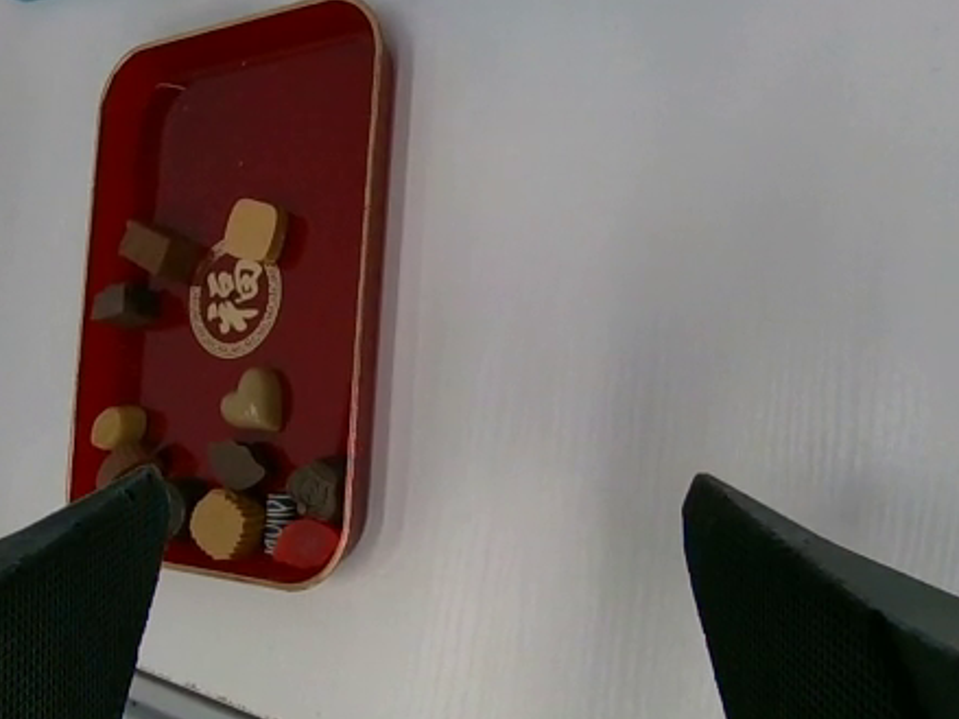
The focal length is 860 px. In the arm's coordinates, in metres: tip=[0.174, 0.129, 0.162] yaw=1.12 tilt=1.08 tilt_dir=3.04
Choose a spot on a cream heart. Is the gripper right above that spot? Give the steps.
Cream heart: at (256, 401)
Where the gripper would land: (677, 488)
Offset right in the image ≈ -0.172 m
Offset up in the image ≈ 0.034 m
Image right, in the arm's axes = (cos(yaw), sin(yaw)) = (cos(1.12), sin(1.12)) = (0.436, 0.900)
Image up, in the arm's axes = (-sin(yaw), cos(yaw)) = (-0.900, 0.436)
Move = offset right × image right + offset up × image up = -0.172 × (0.436, 0.900) + 0.034 × (-0.900, 0.436) = (-0.106, -0.140) m
Goal = tip + move = (0.174, 0.129) + (-0.106, -0.140) = (0.068, -0.011) m
Length of the move = √((-0.106)² + (-0.140)²) = 0.176 m
Lined up (within 0.02 m)? 0.176 ≥ 0.02, so no
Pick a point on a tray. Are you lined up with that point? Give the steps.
Tray: at (267, 105)
Where the gripper would land: (677, 488)
Offset right in the image ≈ -0.180 m
Offset up in the image ≈ 0.167 m
Image right, in the arm's axes = (cos(yaw), sin(yaw)) = (cos(1.12), sin(1.12)) = (0.436, 0.900)
Image up, in the arm's axes = (-sin(yaw), cos(yaw)) = (-0.900, 0.436)
Move = offset right × image right + offset up × image up = -0.180 × (0.436, 0.900) + 0.167 × (-0.900, 0.436) = (-0.229, -0.089) m
Goal = tip + move = (0.174, 0.129) + (-0.229, -0.089) = (-0.055, 0.040) m
Length of the move = √((-0.229)² + (-0.089)²) = 0.246 m
Lined up (within 0.02 m)? 0.246 ≥ 0.02, so no
